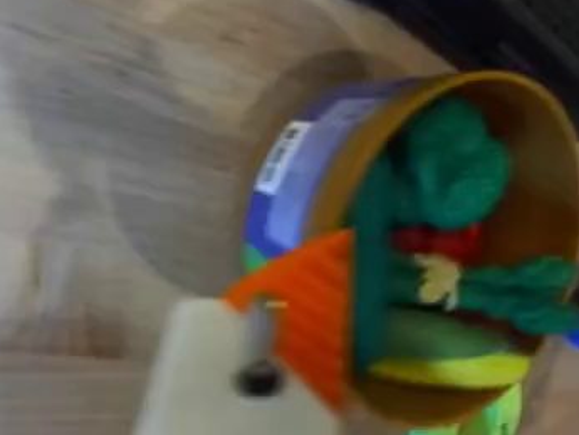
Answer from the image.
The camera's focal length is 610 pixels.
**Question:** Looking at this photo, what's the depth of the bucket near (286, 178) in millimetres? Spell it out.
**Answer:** two hundred thirty-four millimetres

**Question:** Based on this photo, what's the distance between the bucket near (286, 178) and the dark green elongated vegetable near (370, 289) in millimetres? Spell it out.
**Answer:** fifty-five millimetres

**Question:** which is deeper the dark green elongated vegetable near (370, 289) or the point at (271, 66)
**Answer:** the point at (271, 66)

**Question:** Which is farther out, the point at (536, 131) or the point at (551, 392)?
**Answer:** the point at (551, 392)

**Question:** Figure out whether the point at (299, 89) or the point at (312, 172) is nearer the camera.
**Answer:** the point at (312, 172)

